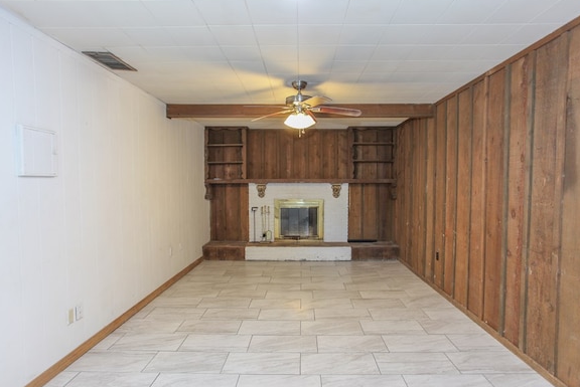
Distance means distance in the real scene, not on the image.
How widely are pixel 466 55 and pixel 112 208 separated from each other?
3.61 meters

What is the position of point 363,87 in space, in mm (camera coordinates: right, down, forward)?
(837, -1208, 3985)

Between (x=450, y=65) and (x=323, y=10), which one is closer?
(x=323, y=10)

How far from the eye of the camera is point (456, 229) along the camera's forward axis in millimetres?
4096

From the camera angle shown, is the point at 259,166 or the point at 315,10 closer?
the point at 315,10

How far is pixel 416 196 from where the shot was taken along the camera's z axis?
5586 mm

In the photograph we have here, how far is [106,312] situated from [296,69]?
2.94 m

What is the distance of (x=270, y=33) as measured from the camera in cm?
258

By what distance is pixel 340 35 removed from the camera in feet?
8.56

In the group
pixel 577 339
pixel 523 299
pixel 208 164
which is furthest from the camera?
pixel 208 164

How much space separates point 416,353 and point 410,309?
1.11m

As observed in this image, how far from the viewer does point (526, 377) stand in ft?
8.32

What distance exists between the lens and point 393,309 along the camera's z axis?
4.01 m

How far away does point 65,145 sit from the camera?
2878 millimetres

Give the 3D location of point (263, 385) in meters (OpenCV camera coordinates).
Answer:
(-0.19, 1.39, 2.50)

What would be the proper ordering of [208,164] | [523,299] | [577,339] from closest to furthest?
1. [577,339]
2. [523,299]
3. [208,164]

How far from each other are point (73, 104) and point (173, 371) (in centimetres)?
233

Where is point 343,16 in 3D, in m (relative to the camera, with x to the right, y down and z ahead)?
(0.36, -1.17, 2.32)

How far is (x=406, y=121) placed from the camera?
20.0 ft

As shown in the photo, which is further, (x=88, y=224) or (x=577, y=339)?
(x=88, y=224)

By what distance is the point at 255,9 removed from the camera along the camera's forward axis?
2243mm

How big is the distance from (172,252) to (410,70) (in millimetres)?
3968

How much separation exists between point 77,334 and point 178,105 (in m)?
3.12
